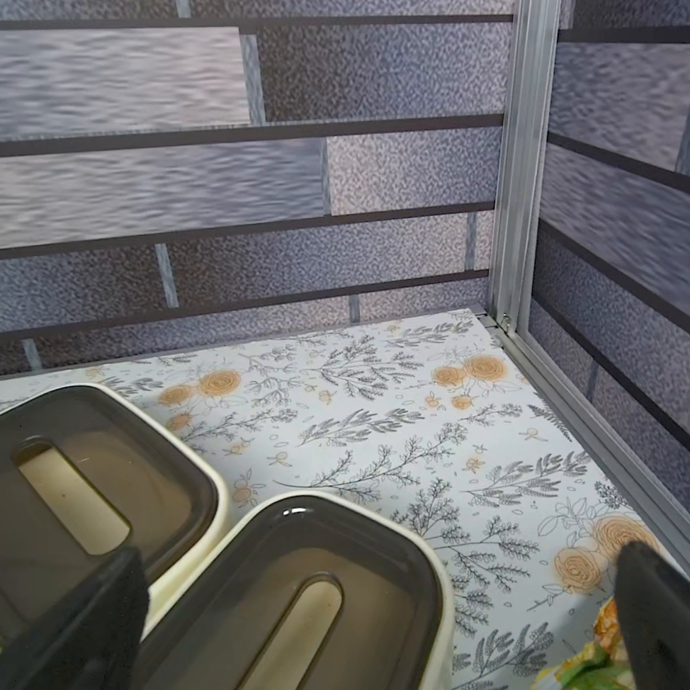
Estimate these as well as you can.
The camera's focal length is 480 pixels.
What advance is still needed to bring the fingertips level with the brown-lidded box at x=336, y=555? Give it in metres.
0.094m.
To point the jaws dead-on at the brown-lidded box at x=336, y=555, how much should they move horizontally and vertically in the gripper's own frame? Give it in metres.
Left: 0.020m, down: 0.121m.
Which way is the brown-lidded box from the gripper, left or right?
Left.
